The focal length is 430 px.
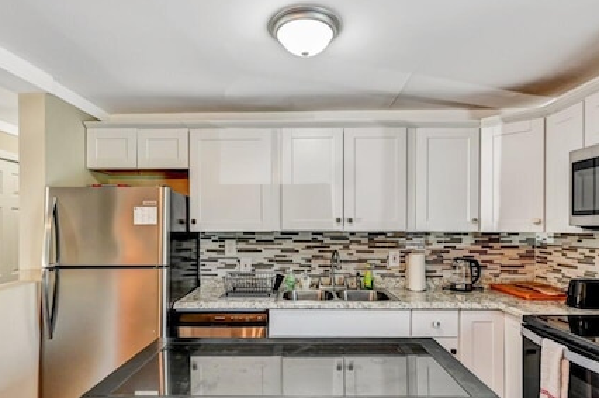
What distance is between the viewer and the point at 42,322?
2.47m

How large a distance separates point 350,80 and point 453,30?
736 millimetres

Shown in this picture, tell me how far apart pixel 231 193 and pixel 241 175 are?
15 centimetres

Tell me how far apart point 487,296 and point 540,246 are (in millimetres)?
719

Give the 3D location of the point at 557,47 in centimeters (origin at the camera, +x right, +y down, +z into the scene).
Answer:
(124, -73, 212)

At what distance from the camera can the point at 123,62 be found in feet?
7.69

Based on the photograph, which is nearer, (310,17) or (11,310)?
(310,17)

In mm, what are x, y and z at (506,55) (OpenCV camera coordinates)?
(1050, -721, 2228)

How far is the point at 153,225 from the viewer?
8.29ft

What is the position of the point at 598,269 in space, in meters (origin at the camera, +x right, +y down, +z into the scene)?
(1.81, 0.43, 2.59)

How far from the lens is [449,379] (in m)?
1.05

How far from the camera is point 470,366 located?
2.56 metres

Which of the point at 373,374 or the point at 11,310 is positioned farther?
the point at 11,310

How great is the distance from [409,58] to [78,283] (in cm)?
224

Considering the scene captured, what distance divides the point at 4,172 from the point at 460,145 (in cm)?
377

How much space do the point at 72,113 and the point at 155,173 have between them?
716 mm

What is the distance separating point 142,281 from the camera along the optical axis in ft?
8.21

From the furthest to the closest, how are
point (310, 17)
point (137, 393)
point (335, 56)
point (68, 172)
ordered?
point (68, 172), point (335, 56), point (310, 17), point (137, 393)

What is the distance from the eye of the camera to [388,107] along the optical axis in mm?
3167

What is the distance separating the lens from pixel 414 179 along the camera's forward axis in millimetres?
3002

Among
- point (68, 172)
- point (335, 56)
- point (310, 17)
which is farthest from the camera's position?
point (68, 172)

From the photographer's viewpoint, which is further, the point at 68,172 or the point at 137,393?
the point at 68,172

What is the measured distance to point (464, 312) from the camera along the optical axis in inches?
101
